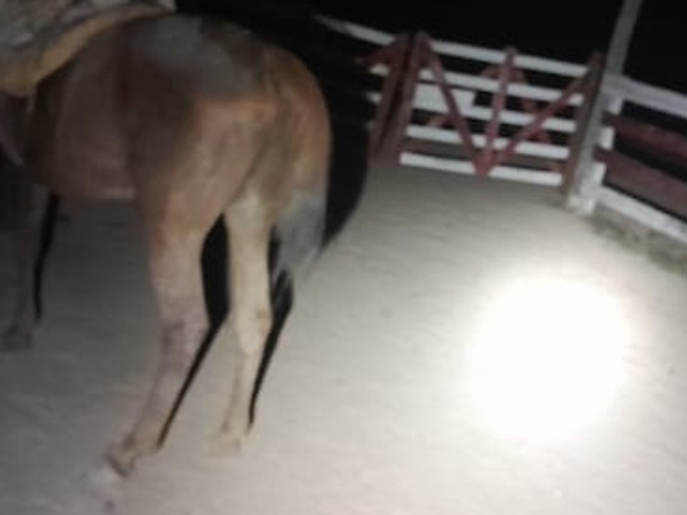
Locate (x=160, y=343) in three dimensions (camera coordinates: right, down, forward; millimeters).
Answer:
(-993, 460, 4863)

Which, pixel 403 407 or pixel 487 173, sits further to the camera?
pixel 487 173

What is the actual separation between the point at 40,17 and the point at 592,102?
22.8 feet

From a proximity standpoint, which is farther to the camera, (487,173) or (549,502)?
(487,173)

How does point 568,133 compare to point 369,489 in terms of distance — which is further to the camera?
point 568,133

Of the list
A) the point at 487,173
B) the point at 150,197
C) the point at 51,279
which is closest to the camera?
the point at 150,197

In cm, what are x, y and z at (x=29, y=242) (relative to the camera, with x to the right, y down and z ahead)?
(-165, -8, 466)

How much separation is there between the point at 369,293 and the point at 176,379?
8.48 ft

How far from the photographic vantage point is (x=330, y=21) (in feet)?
35.5

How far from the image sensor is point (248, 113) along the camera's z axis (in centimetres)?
342

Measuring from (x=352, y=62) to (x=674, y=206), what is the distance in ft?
12.2

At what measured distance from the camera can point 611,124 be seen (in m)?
9.35

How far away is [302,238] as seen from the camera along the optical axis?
13.0 ft

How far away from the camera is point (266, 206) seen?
149 inches

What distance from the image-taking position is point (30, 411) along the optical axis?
3983 mm

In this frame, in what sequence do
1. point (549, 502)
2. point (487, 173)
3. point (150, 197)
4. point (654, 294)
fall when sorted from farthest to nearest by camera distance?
point (487, 173)
point (654, 294)
point (549, 502)
point (150, 197)

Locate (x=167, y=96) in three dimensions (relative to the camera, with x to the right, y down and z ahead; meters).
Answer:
(-0.69, -0.63, 3.47)

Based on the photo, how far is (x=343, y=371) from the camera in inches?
197

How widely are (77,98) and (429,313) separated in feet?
9.90

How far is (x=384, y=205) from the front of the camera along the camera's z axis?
8.28 meters

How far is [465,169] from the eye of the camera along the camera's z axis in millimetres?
10153

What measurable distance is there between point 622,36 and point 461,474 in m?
6.55

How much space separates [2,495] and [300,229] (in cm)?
158
